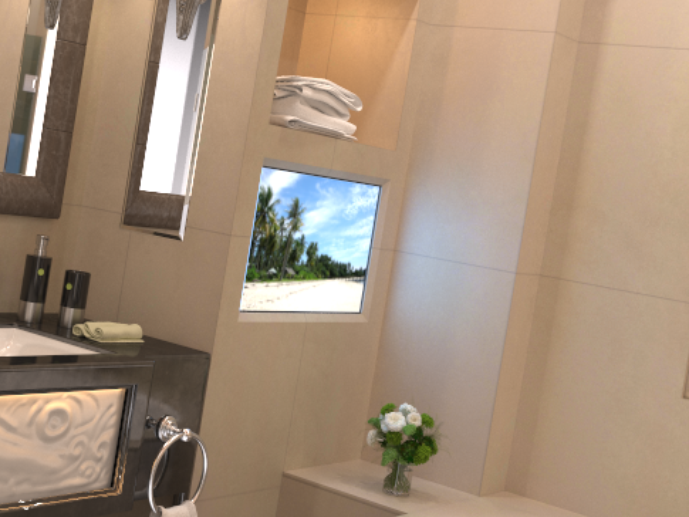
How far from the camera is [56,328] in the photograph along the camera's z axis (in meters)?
2.91

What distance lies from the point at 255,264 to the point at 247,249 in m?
0.08

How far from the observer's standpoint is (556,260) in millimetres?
3493

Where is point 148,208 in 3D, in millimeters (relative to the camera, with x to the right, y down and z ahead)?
(-483, -124, 3077)

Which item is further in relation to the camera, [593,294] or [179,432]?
[593,294]

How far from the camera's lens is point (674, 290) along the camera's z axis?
332 centimetres

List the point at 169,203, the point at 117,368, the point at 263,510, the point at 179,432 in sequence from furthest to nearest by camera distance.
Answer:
the point at 263,510, the point at 169,203, the point at 179,432, the point at 117,368

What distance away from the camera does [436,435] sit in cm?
350

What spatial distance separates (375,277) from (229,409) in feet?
2.22

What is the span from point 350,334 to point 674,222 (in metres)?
0.89

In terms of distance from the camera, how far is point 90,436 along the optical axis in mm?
2617

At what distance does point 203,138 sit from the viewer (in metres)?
3.00

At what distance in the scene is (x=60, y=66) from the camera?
301 cm

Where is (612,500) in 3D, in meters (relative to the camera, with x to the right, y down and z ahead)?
(0.69, 0.62, 3.39)

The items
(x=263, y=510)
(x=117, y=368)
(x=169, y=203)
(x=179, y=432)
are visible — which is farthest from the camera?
(x=263, y=510)

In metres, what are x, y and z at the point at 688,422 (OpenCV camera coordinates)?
(0.85, 0.41, 3.29)

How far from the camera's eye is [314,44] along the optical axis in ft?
12.0

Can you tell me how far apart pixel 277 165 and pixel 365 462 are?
0.98 metres

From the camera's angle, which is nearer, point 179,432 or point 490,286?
point 179,432

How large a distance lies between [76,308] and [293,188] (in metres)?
0.62

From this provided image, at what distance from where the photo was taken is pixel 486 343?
11.2 ft

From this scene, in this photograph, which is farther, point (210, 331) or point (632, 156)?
point (632, 156)

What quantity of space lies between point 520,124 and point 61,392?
1.50 meters
